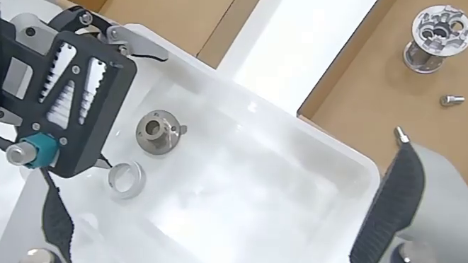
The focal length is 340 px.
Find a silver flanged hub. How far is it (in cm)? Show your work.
Position in the image: (441, 31)
Opposite edges: (418, 14), (448, 57)
Apparent span = sqrt((448 - 418)**2 + (57 - 14)**2) = 52 px
True span ~ 5.4 cm
Depth = focal length * true span / apparent span = 340 * 5.4 / 52 = 35.3 cm
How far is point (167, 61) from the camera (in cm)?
39.6
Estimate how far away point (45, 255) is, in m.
0.079
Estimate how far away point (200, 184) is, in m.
0.403
